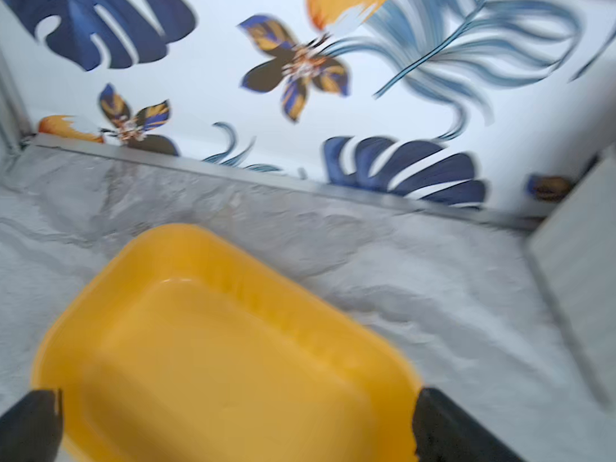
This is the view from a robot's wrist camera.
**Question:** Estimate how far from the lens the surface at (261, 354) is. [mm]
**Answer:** Roughly 316 millimetres.

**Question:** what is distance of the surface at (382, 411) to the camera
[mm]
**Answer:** Roughly 304 millimetres.

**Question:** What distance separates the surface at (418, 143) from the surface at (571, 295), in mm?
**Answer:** Roughly 186 millimetres.

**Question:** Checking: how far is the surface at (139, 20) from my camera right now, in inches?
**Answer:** Roughly 12.7 inches.

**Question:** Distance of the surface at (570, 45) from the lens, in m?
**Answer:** Roughly 0.336 metres.

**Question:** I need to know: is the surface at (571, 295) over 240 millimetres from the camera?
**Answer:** Yes.

